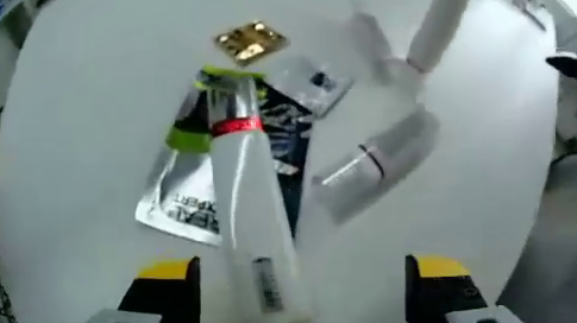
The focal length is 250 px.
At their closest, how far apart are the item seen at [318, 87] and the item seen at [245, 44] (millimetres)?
18 millimetres.
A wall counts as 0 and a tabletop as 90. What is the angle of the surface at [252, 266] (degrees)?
83°.
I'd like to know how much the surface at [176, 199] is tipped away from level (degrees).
2°.
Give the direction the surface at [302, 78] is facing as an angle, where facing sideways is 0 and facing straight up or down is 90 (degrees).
88°.
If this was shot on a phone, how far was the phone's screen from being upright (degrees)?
64°.
